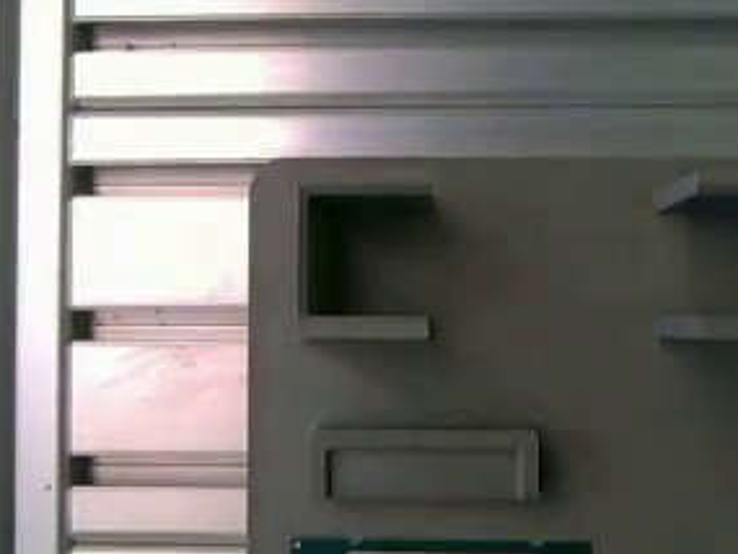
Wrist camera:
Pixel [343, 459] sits 260mm from the camera.
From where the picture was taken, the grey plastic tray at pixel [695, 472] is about 268mm away.
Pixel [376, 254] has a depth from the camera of 273mm.
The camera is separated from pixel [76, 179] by 286mm.
